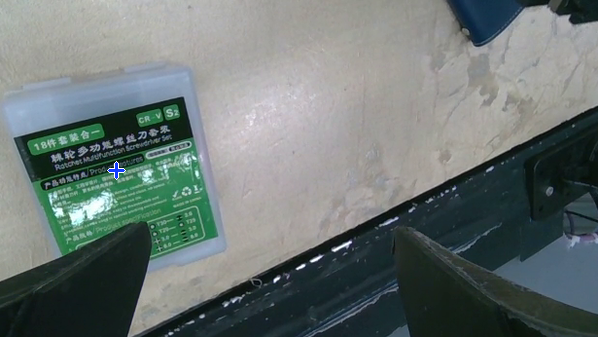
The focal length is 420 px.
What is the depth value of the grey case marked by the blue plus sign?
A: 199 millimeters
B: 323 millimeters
A
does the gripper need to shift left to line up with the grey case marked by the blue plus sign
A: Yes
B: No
A
